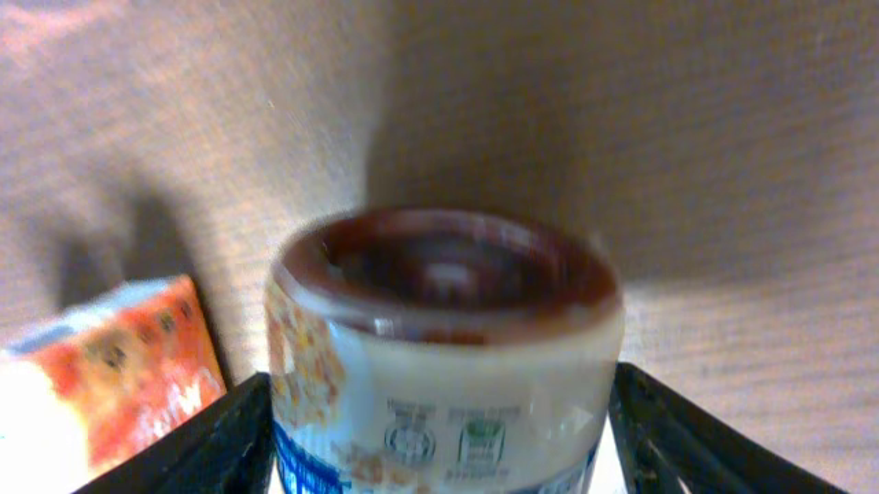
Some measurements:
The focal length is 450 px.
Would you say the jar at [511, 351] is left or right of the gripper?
Right.
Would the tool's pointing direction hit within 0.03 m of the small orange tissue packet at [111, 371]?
No.
